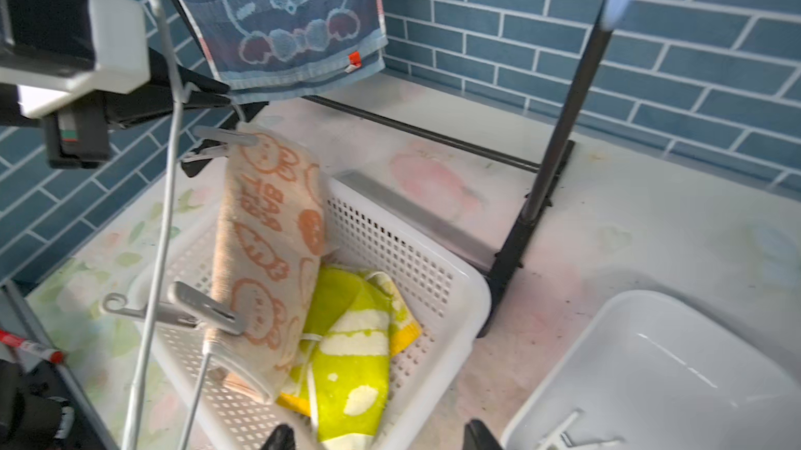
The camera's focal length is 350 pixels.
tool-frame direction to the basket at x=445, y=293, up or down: down
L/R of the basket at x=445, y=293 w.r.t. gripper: right
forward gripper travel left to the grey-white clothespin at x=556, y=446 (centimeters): 15.9
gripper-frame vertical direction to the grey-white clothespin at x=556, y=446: down
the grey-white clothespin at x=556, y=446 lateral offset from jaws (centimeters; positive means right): +18.1
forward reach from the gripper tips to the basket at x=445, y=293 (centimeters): 25.8
